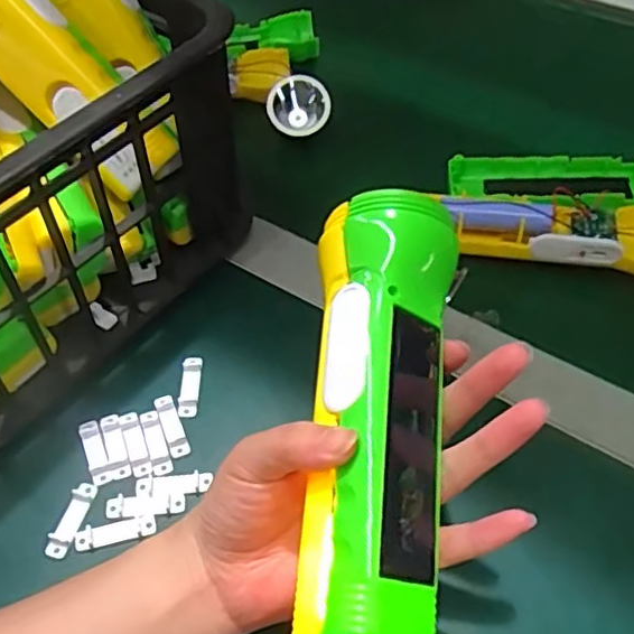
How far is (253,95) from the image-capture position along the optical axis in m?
0.521

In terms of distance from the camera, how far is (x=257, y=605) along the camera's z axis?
0.830 ft

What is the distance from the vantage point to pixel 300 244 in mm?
442

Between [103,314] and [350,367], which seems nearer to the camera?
[350,367]

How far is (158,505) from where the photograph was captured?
1.039 feet

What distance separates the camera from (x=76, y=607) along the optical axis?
25.1 centimetres

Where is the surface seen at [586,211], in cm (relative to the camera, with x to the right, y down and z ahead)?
(16.1, -6.3, 42.6)

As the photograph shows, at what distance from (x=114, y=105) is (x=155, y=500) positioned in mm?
179

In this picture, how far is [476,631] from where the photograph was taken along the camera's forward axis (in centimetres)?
28.6

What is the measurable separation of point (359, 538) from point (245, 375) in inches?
6.74

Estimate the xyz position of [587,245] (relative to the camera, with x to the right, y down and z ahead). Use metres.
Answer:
(0.154, -0.040, 0.403)

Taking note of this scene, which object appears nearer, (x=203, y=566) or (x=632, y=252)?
(x=203, y=566)

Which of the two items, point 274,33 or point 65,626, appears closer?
point 65,626

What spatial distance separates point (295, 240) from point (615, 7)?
0.424 meters

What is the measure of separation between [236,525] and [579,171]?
0.347m

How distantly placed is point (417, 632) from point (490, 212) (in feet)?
0.888

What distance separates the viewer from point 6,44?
322 millimetres

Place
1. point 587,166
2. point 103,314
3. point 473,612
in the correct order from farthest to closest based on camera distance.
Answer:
1. point 587,166
2. point 103,314
3. point 473,612

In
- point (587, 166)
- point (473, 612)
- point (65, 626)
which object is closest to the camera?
point (65, 626)

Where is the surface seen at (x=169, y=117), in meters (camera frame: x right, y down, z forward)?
(-0.072, -0.098, 0.334)

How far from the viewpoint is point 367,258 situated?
257 millimetres

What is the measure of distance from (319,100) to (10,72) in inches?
9.08

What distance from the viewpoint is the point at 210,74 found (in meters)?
0.346
